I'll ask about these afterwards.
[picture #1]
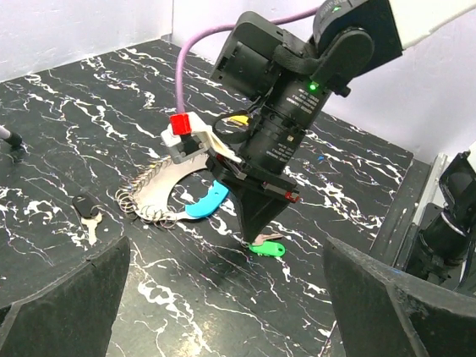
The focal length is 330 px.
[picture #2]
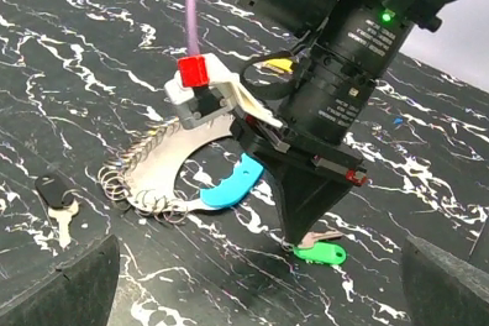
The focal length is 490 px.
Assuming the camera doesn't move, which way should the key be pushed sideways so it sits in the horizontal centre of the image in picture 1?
Right
